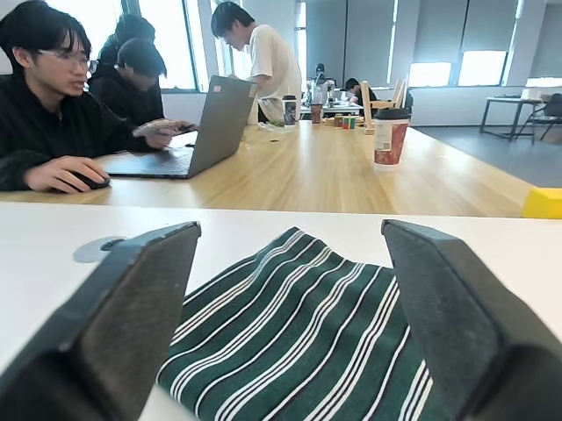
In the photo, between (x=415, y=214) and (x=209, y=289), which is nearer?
(x=209, y=289)

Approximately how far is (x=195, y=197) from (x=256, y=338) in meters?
0.37

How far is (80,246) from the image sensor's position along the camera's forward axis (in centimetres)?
33.6

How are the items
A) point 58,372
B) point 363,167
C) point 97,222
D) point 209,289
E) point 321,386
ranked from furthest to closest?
1. point 363,167
2. point 97,222
3. point 209,289
4. point 321,386
5. point 58,372

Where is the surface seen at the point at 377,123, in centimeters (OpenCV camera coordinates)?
(21.7, -23.0, 62.3)

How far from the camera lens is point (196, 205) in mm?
472

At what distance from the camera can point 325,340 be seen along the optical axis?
199 millimetres

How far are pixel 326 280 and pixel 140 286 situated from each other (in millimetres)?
210

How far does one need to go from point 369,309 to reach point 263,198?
1.048 ft

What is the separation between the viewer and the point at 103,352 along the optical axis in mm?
54

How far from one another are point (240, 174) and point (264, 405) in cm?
56.2

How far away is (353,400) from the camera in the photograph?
0.16 metres

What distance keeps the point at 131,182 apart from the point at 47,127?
44.2 centimetres

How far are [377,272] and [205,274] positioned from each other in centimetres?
17.6

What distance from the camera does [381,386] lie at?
0.555 feet

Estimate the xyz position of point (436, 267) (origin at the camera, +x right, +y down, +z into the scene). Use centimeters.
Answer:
(3.9, 1.2, 6.8)

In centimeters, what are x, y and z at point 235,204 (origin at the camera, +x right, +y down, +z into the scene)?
(-8.6, -3.0, 47.4)

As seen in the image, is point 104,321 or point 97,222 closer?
point 104,321

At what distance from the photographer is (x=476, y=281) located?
0.201 feet

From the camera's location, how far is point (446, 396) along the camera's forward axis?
0.07 meters

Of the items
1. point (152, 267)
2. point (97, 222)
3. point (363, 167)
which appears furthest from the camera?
point (363, 167)

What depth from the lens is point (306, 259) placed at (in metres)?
0.29

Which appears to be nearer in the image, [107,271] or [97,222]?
[107,271]
